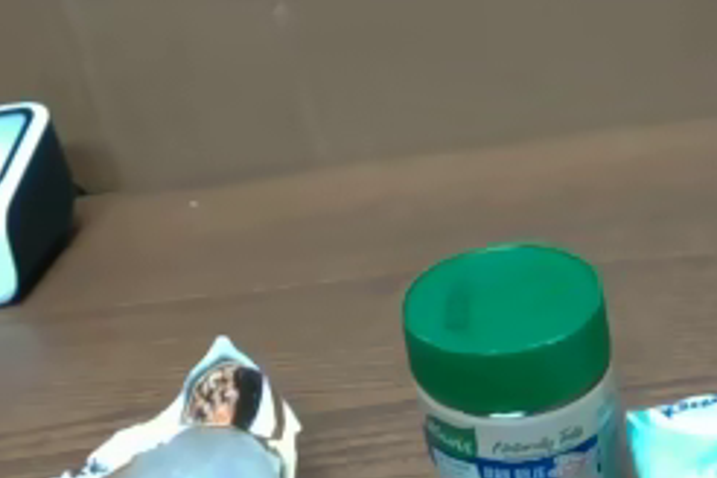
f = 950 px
**In the real world, how wide is the green lid? Tell me briefly.**
The span of the green lid from edge to edge is 2.5 in.

